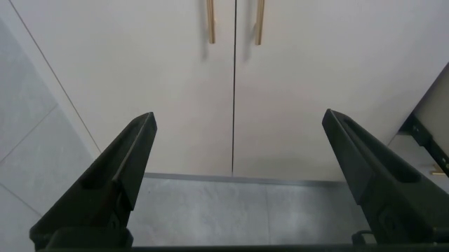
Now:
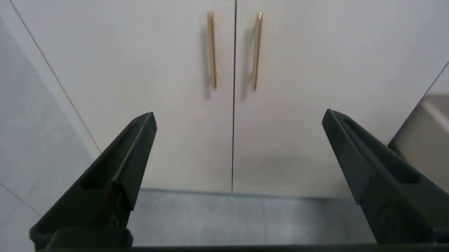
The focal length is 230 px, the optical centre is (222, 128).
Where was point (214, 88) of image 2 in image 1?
[212, 44]
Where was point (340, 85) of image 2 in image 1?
[358, 41]
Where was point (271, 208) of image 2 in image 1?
[275, 195]
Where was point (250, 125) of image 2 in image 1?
[253, 93]
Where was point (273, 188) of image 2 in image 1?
[277, 171]
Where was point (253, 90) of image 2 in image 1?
[257, 47]
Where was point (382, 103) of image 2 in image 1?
[404, 65]
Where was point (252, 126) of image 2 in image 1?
[256, 94]
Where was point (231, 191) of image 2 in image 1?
[231, 174]
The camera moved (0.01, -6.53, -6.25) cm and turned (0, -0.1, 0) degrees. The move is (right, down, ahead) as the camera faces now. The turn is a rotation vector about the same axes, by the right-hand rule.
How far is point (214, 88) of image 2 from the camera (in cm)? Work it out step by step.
Same point in image 1: (212, 44)
Lens distortion: small
With the camera's turn undone = (212, 44) rotated by (0, 0.1, 0) degrees = (212, 44)
Parallax in y = 44 − 88 = -44 px
Pixels from centre = 44 − 128 = -84 px
Depth = (focal length × move down − pixels from centre × move ahead) / parallax = (230 × (-6.53) − (-84) × (-6.25)) / (-44) = (-1501.9 − 525) / (-44) = -2026.9 / (-44) = 46.1 cm
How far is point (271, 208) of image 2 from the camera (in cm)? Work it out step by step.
Same point in image 1: (275, 195)
Lens distortion: small
With the camera's turn undone = (275, 195) rotated by (0, 0.1, 0) degrees = (275, 195)
Parallax in y = 195 − 208 = -13 px
Pixels from centre = 195 − 128 = 67 px
Depth = (focal length × move down − pixels from centre × move ahead) / parallax = (230 × (-6.53) − 67 × (-6.25)) / (-13) = (-1501.9 − (-418.75)) / (-13) = -1083.15 / (-13) = 83.3 cm
